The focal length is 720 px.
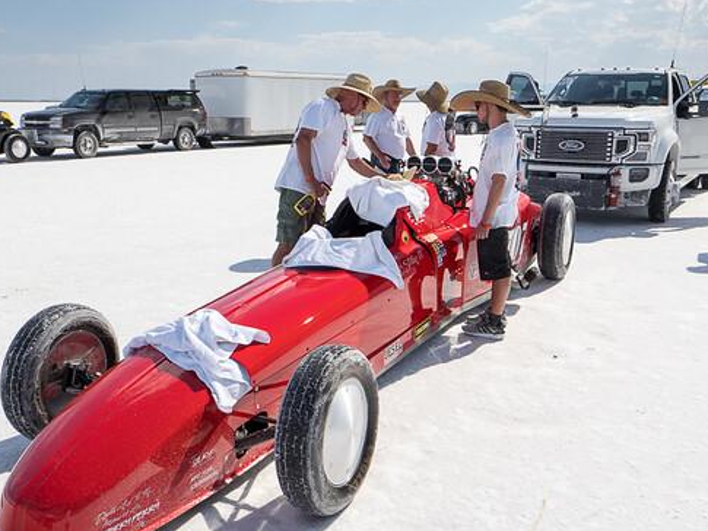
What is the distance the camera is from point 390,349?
4.44 meters

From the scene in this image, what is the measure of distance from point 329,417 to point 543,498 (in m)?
1.20

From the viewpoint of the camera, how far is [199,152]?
22765 millimetres

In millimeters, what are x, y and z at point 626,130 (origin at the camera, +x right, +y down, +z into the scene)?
(3612, -1783, 9662)

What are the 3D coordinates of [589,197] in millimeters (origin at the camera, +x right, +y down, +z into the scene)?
(3134, -901, 9697)

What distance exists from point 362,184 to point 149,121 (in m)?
18.3

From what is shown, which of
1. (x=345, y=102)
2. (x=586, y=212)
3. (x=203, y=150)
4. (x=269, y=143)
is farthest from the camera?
(x=269, y=143)

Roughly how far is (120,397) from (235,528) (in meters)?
0.79

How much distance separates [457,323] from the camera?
609cm

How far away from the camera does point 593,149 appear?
984cm

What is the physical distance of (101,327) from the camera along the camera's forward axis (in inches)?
151

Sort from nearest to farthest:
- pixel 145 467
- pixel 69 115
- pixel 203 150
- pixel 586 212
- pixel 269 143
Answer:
pixel 145 467, pixel 586 212, pixel 69 115, pixel 203 150, pixel 269 143

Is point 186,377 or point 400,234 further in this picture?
point 400,234

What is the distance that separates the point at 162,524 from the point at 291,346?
3.35ft

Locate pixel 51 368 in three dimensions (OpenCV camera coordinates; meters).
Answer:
(-1.55, 0.53, 3.63)

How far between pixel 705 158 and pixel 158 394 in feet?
32.2

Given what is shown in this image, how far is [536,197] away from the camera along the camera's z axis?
10.0 m

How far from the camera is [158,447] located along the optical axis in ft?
9.59

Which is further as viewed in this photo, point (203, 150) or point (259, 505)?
point (203, 150)

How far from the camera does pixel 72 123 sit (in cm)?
1973

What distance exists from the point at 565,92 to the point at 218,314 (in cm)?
974

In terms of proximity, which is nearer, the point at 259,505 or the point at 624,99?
the point at 259,505

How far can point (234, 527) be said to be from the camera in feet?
10.5
